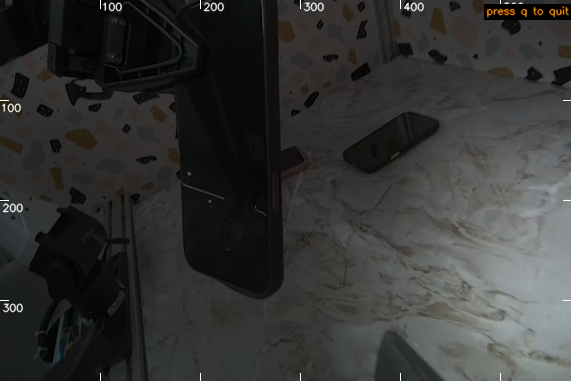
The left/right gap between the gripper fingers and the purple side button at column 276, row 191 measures 1.9 cm right.
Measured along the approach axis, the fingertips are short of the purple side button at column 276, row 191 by 7.9 cm.
